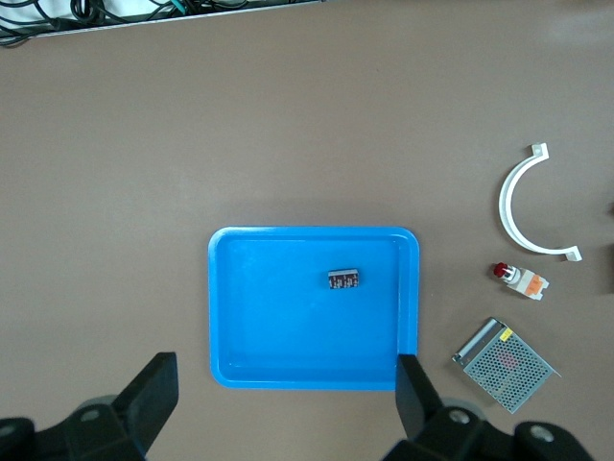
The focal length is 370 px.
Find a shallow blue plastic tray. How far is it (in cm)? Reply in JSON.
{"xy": [286, 331], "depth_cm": 62.5}
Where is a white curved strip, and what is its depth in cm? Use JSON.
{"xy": [540, 149], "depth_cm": 58.1}
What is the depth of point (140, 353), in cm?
63.4
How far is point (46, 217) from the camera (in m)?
0.624
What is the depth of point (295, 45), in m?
0.600
